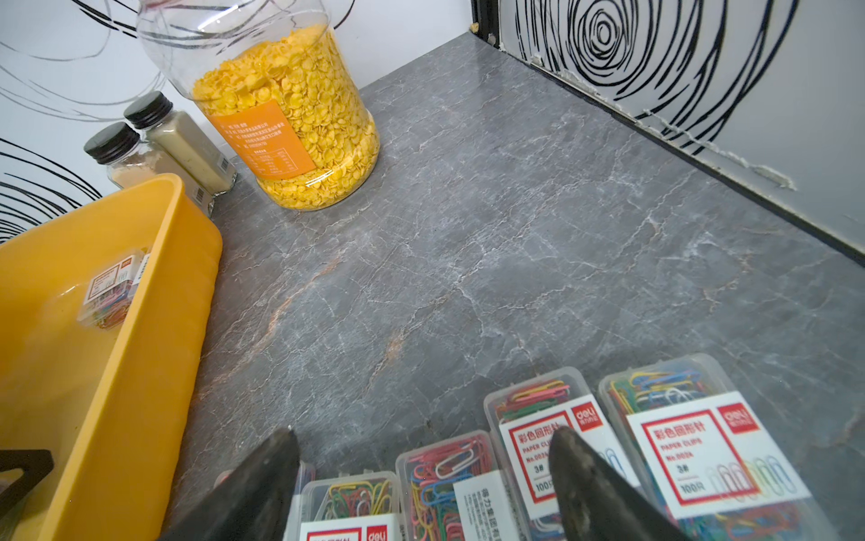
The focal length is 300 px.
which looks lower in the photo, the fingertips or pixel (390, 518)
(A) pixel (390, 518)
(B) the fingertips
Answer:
(A)
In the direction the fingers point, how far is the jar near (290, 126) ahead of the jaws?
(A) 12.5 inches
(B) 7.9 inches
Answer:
(B)
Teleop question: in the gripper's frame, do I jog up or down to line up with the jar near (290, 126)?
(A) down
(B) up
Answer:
(B)
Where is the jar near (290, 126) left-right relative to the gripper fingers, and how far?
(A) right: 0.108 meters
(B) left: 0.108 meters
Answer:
(B)
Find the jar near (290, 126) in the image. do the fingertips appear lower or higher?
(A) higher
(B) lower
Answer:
(B)
